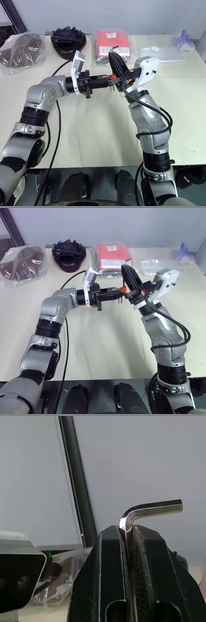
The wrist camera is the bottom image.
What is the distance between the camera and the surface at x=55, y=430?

94 cm.

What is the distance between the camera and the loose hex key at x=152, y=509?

11 cm.

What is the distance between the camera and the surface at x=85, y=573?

7 cm.

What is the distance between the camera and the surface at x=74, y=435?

90 cm.

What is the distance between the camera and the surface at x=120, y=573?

6 cm.

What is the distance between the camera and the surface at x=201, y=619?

6 cm.

